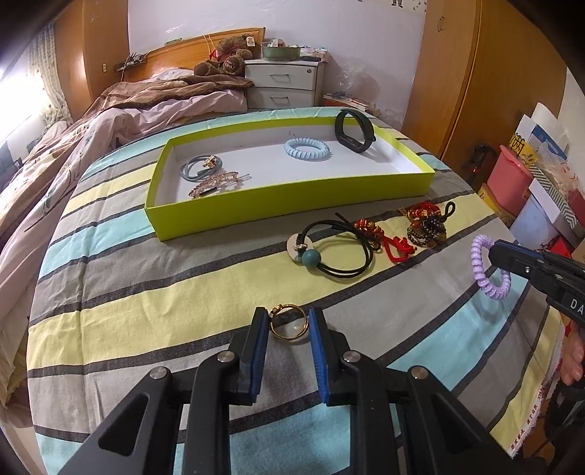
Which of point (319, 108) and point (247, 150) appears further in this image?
point (319, 108)

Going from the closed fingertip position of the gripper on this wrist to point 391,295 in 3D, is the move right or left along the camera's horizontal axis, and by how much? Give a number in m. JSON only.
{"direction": "right", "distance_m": 0.071}

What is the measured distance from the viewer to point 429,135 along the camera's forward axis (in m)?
0.83

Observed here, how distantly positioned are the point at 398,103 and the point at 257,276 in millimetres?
1711

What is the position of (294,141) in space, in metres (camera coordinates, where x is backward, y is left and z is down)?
(-0.262, -0.006, -0.146)

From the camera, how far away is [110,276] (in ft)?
0.45

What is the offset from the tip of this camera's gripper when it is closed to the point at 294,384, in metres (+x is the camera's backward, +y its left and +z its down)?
(0.023, -0.002, 0.035)

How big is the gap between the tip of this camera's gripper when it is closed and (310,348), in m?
0.02

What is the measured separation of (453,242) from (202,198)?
8.94 inches

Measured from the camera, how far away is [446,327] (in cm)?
12.7

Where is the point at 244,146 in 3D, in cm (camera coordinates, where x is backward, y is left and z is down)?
(-26.0, 5.9, -14.0)

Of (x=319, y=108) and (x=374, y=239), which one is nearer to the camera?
(x=374, y=239)

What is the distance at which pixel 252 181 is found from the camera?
8.32 inches

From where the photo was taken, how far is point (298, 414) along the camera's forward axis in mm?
97

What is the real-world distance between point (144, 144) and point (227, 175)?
0.22 m

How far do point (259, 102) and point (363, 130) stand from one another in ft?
3.63

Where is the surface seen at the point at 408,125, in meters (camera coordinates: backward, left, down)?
(-1.178, -0.797, -0.884)

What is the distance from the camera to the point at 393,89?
3.686ft

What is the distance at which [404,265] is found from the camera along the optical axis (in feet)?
0.53

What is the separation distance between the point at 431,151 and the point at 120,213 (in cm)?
112.8

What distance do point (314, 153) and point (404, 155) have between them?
11.5 centimetres

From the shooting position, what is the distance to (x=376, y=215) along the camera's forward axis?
194 mm

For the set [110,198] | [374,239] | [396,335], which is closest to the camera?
[396,335]

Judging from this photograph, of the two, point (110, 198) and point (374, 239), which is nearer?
point (374, 239)

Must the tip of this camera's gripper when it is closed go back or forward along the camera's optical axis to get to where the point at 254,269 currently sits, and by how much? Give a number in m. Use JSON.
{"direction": "forward", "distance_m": 0.022}

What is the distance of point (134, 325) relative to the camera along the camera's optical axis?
118 millimetres

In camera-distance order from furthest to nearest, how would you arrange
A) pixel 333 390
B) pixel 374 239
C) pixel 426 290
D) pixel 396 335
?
pixel 374 239, pixel 426 290, pixel 396 335, pixel 333 390
